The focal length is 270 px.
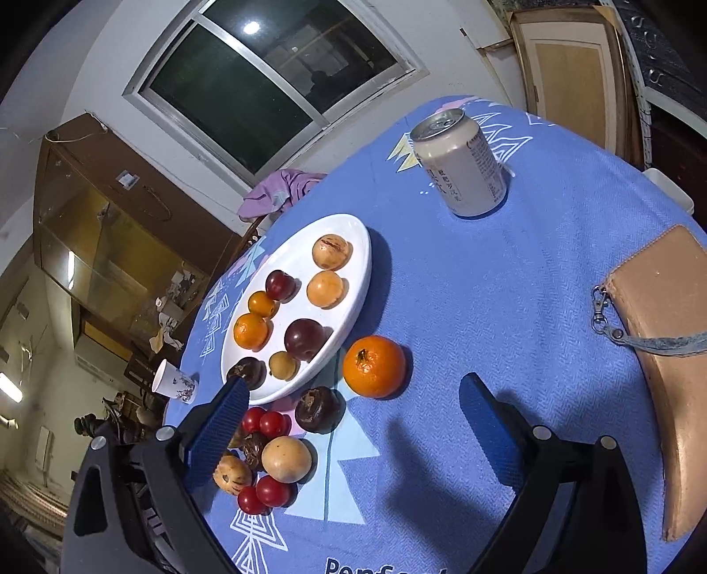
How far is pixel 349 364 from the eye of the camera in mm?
185

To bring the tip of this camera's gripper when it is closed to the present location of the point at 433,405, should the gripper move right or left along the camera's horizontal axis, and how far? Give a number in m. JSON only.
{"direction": "right", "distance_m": 0.050}

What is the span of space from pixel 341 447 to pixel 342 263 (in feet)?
0.658

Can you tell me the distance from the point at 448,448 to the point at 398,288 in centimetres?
14.7

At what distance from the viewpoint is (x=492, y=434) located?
0.077 metres

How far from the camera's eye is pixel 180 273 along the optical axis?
1.580 m

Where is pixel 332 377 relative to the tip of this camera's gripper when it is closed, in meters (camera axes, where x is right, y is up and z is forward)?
(-0.022, -0.033, 0.110)

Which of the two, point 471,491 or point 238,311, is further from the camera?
point 238,311

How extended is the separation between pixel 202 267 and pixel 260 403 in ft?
3.998

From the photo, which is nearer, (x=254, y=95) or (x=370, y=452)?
(x=370, y=452)

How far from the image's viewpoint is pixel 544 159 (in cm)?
18.9

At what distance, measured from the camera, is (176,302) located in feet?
4.869

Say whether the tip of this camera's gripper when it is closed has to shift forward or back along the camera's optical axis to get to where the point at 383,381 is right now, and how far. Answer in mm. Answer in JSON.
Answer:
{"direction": "forward", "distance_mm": 43}

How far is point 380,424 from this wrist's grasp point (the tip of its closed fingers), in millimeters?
76

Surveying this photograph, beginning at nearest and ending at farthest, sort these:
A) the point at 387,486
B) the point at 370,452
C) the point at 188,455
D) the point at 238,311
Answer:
the point at 188,455 → the point at 387,486 → the point at 370,452 → the point at 238,311

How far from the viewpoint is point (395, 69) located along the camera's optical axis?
3.149 ft

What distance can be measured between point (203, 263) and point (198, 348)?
2.730 feet

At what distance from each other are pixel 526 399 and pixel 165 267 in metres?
1.818

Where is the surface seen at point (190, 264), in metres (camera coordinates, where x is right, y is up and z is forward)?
(-0.804, 0.179, 1.143)

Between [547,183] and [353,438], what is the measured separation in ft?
0.878

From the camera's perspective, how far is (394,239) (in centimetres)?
28.8

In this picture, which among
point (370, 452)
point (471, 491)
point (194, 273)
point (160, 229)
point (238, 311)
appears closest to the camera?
point (471, 491)

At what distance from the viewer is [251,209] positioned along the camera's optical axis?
44.56 inches

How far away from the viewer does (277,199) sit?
1.066 m

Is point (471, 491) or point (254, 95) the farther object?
point (254, 95)

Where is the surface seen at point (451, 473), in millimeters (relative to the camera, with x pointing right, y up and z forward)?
(56, -101, 129)

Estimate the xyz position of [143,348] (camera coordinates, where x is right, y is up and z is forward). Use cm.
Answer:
(-161.2, -36.2, 158.5)
